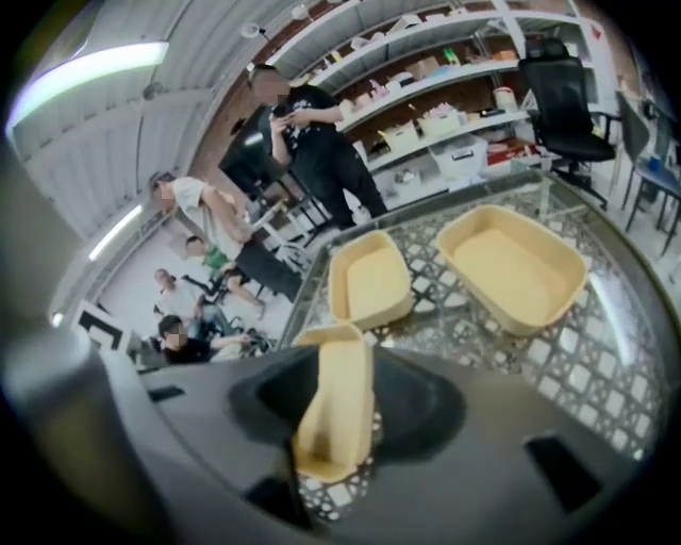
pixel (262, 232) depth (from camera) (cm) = 287.1
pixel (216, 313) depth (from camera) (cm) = 142.1
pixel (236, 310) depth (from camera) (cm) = 234.7
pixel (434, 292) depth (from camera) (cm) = 20.8
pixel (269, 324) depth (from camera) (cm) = 156.5
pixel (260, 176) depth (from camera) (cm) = 159.3
